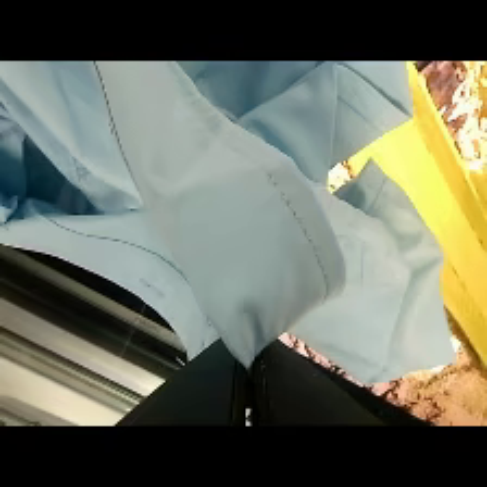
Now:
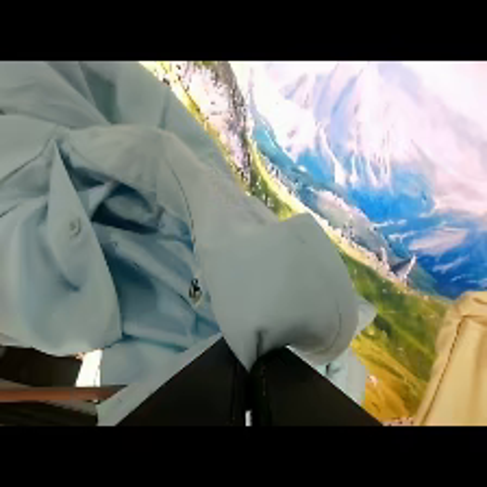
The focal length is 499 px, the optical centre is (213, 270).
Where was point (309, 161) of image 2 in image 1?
out of view
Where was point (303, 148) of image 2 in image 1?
out of view
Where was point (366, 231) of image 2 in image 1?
out of view
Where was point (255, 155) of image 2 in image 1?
out of view
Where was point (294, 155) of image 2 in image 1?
out of view
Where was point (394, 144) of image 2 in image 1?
out of view
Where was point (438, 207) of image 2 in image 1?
out of view
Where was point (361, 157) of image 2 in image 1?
out of view
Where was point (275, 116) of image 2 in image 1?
out of view
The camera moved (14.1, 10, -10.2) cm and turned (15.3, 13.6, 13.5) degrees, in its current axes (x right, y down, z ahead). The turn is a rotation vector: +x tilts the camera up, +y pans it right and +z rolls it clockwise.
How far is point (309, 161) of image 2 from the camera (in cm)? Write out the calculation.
Match in image 1: out of view, so can't triangulate
Depth ≈ 54.7 cm
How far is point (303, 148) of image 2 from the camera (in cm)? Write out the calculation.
Match in image 1: out of view, so can't triangulate
Depth ≈ 54.4 cm
